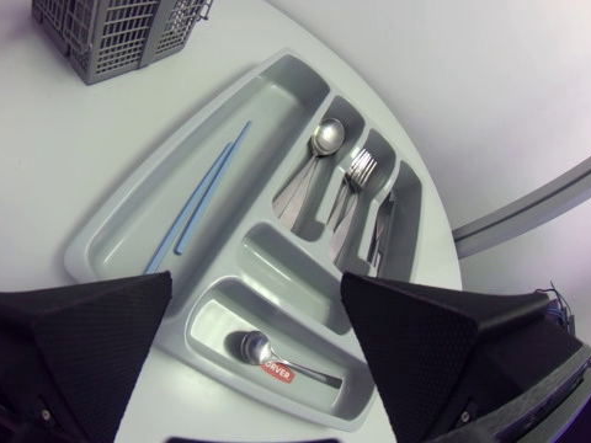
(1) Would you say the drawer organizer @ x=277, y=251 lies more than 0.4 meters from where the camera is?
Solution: no
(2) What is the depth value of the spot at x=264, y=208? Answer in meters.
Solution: 0.216
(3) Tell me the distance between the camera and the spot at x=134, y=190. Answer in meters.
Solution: 0.165
